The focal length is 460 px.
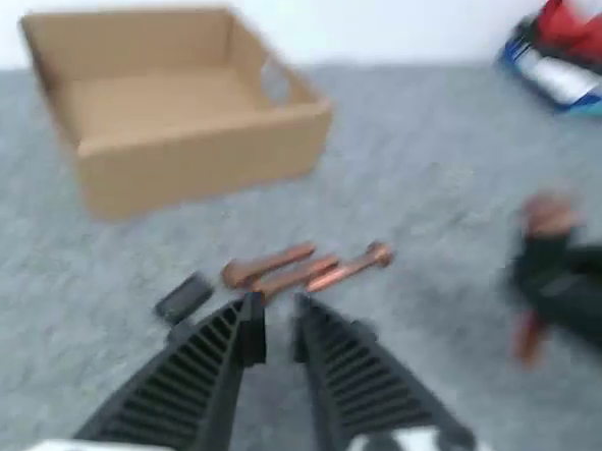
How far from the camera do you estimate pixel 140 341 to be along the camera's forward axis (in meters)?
0.265

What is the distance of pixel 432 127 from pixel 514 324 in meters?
0.242

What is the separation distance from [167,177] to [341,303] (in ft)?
0.487

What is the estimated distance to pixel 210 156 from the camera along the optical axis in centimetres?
32.4

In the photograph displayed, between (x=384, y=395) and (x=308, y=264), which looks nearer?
(x=384, y=395)

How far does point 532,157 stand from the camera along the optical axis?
0.500m

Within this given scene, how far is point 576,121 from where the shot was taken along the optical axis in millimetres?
584

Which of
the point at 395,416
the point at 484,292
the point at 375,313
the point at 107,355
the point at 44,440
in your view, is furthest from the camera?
the point at 484,292

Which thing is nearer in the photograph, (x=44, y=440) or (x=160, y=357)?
(x=160, y=357)

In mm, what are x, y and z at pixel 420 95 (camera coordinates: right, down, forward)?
(140, -153, 545)

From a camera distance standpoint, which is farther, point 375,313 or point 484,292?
point 484,292

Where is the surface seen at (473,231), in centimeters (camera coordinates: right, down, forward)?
(14.6, 0.5, 39.4)

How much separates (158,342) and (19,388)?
0.072 metres

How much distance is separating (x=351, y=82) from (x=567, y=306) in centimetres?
43.3

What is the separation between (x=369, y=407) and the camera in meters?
0.085

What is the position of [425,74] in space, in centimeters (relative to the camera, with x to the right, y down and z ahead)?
(15.7, -19.1, 58.7)

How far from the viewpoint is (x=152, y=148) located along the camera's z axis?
293 mm

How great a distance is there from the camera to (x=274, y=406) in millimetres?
256

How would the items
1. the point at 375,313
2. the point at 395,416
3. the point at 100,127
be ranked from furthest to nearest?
the point at 100,127 > the point at 375,313 > the point at 395,416

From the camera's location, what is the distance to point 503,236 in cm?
39.8

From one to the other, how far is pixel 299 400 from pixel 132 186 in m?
0.175

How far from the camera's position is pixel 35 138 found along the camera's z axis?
363 millimetres

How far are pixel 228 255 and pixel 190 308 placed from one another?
0.058 meters
